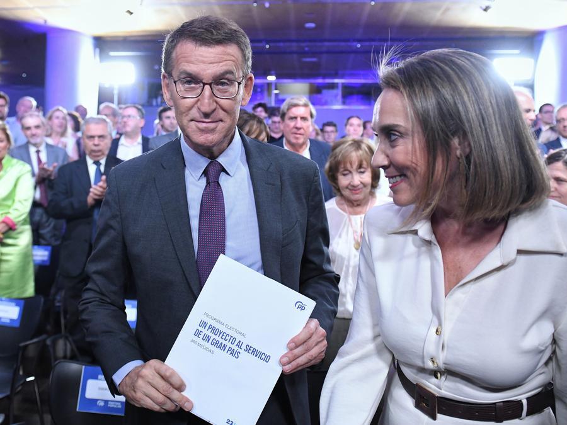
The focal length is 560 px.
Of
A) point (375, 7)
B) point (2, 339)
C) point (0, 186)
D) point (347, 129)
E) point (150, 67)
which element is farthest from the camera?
point (150, 67)

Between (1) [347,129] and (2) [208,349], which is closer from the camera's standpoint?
(2) [208,349]

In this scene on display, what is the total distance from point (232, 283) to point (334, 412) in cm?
39

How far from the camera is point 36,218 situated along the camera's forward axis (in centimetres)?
530

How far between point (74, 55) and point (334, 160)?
898cm

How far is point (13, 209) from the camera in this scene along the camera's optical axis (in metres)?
4.21

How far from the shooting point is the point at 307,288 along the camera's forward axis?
1573 millimetres

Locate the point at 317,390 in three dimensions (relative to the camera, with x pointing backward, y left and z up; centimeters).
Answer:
(-224, -13, -71)

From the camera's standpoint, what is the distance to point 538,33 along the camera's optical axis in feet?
36.5

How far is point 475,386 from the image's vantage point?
1.22 metres

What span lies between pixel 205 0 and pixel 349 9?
2430 mm

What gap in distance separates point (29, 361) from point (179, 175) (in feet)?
11.5

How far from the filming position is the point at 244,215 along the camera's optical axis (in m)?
1.47

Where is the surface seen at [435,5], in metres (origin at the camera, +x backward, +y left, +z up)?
(-9.45, -2.52, 3.42)

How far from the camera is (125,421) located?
1.56m

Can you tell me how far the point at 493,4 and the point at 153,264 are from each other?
922 centimetres

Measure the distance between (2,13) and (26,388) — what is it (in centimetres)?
800

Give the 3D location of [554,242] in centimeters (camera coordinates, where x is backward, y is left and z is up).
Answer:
(-116, -54, -6)

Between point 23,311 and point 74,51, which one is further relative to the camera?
point 74,51

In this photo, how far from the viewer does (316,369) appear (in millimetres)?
2106

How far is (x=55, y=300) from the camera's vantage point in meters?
4.52

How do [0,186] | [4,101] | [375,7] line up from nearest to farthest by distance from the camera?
[0,186] → [4,101] → [375,7]

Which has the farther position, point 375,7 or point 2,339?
point 375,7
